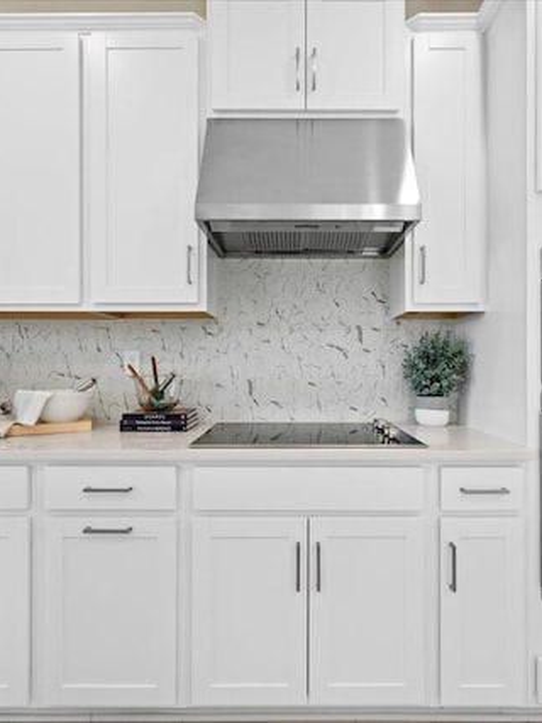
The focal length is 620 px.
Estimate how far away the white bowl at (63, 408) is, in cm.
234.0
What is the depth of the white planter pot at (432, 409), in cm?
245.9
